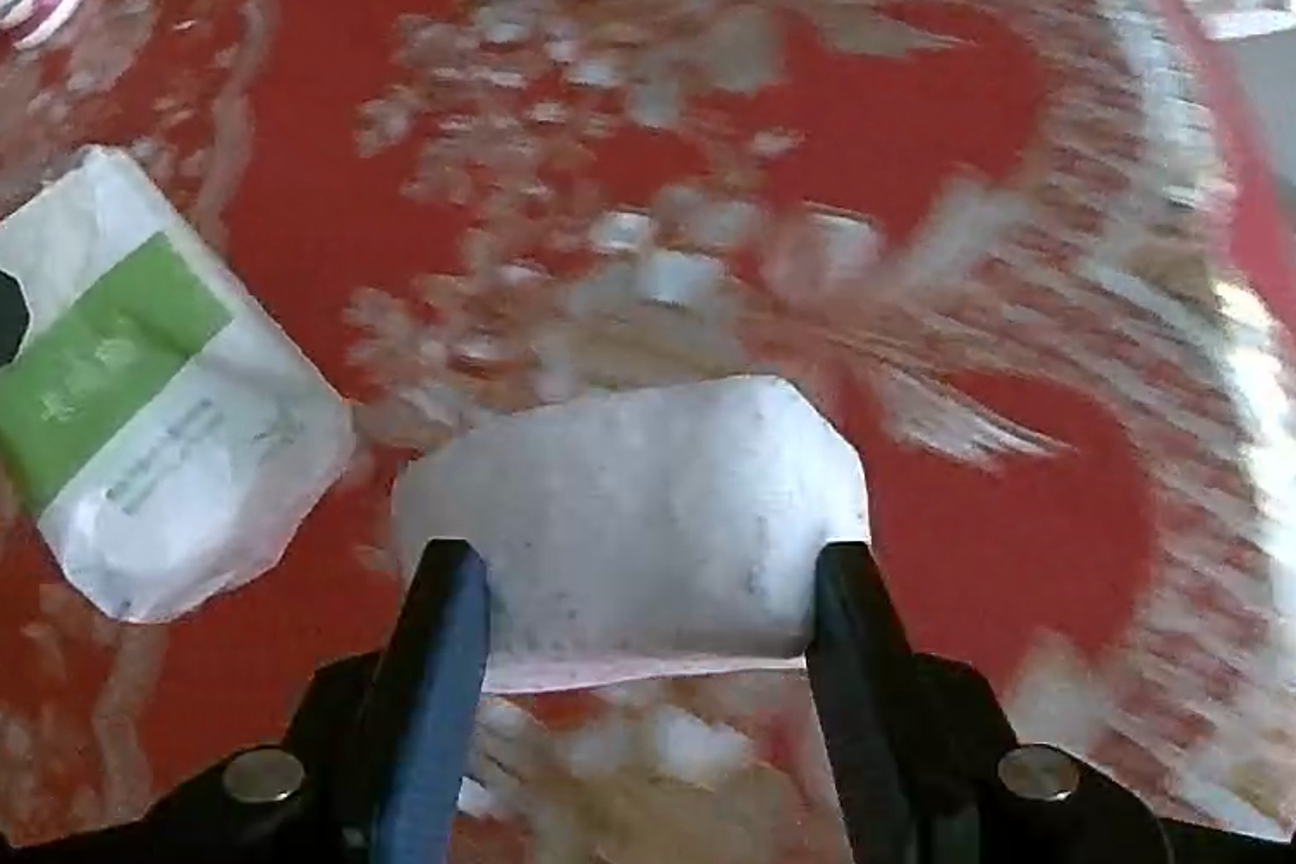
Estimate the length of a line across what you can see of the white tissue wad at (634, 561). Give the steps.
Physical span ≈ 3.4 cm
Edge pixels: (616, 394), (647, 676)
Span in the image = √((647 − 616)² + (676 − 394)²) = 284 px
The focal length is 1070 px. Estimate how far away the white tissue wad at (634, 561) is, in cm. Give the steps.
Distance = focal length × physical span / span in the image = 1070 × 3.4 / 284 = 12.8 cm
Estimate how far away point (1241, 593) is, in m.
0.162
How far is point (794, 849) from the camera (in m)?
0.171
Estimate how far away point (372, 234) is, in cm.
28.4
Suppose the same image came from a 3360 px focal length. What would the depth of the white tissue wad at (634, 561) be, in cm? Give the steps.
Distance = focal length × physical span / span in the image = 3360 × 3.4 / 284 = 40.2 cm
